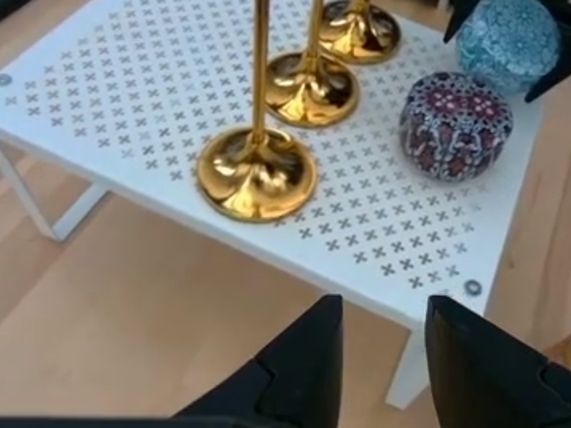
(1) Teleop here, how wide is the dark patterned round tin at 455,115 so I can set the jaws? Report lengths in centimetres. Return JSON.
Solution: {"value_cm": 5.8}
(2) Estimate the true distance between the candle stick holder at 257,165 and the dark patterned round tin at 455,115. Report lengths in centimetres. Return JSON.
Solution: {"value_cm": 11.2}
(3) Camera distance of the dark patterned round tin at 455,115? Report lengths in centimetres. Return JSON.
Solution: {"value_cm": 28.6}
